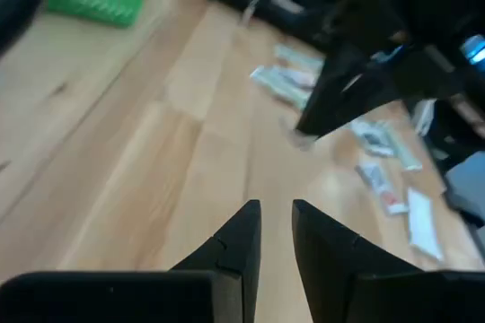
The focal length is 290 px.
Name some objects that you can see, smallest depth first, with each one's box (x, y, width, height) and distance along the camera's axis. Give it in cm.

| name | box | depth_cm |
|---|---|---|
| white paper strip | [408, 188, 36, 73] | 29.6 |
| white red packet | [356, 162, 53, 53] | 32.0 |

